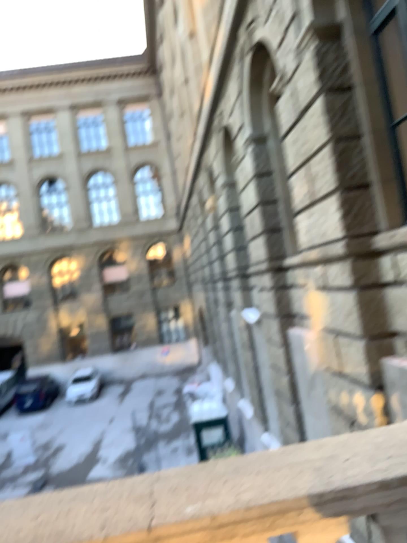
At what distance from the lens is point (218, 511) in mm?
1083

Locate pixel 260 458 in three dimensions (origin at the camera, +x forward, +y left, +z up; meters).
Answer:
(1.31, -0.17, -0.55)

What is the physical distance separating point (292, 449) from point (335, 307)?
146 inches

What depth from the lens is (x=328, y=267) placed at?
16.0ft

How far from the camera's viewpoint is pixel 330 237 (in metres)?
4.81

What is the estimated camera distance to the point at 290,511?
1.14 m

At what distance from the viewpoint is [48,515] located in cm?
118

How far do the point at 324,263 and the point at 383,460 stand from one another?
153 inches

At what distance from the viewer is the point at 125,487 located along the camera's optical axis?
4.36 feet

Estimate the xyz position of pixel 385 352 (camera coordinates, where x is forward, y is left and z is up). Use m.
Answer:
(4.56, -1.83, -0.86)

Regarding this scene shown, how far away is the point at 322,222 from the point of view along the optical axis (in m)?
4.96

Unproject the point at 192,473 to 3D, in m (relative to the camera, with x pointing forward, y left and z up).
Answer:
(1.34, 0.03, -0.61)

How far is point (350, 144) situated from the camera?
475 centimetres

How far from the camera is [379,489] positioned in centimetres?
120
